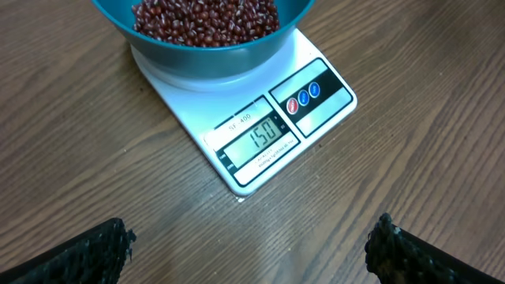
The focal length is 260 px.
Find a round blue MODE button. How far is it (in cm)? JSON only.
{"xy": [314, 90], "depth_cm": 24.5}
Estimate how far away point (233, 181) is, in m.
0.212
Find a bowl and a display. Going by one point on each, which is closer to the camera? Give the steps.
Bowl: at (188, 61), depth ≈ 16.8 cm
Display: at (262, 135), depth ≈ 22.6 cm
Depths: 16.8 < 22.6
Closer: bowl
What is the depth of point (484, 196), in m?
0.246
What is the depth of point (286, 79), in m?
0.242
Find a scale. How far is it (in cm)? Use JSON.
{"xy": [255, 115], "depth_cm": 22.9}
